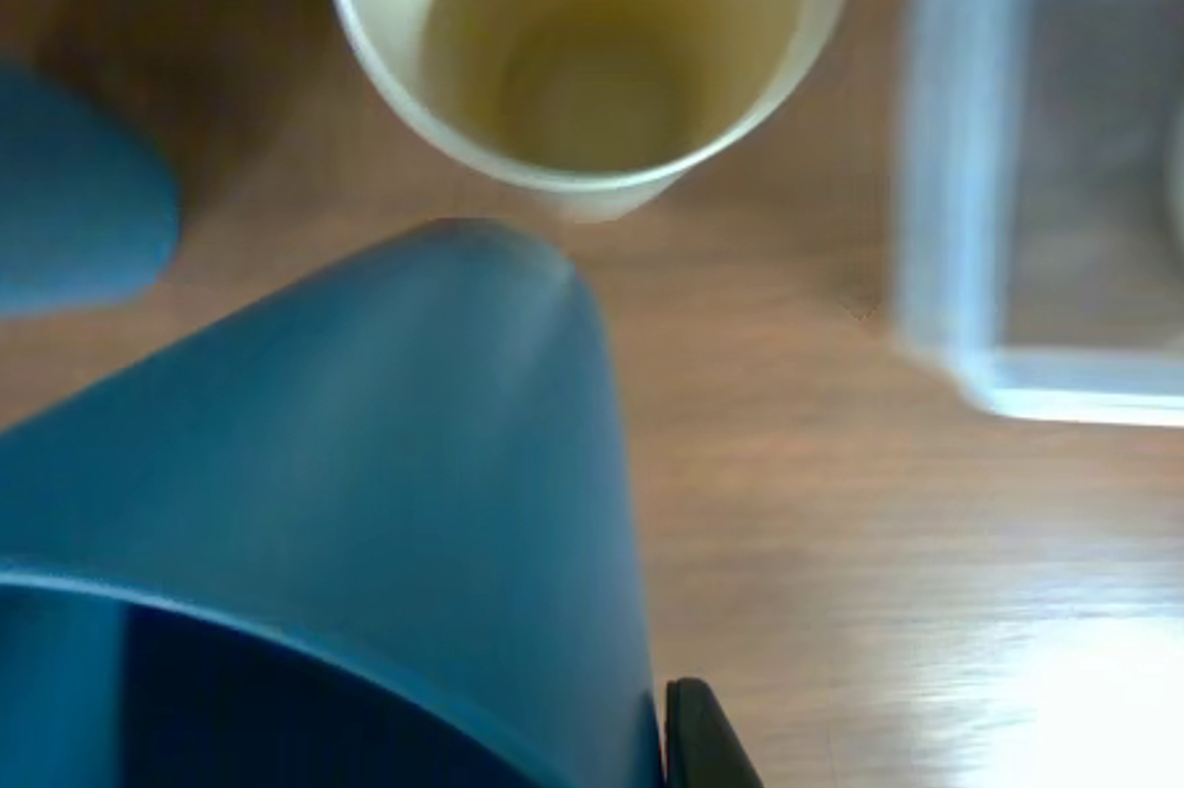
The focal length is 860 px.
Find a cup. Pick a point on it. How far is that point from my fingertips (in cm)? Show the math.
Where the fingertips would meet: pixel (654, 725), depth ≈ 9.5 cm
Cup: pixel (581, 64), depth ≈ 31.5 cm
Forward = object depth − fingertip depth = 31.5 − 9.5 = 22.0 cm
Right of the fingertips ≈ -2.9 cm
Down from the fingertips ≈ -16.7 cm
Total distance = √(forward² + right² + down²) = √(22.0² + (-2.9)² + (-16.7)²) = 27.8 cm
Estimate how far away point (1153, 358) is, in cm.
34.5
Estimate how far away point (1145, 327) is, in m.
0.342
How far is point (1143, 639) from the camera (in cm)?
36.4
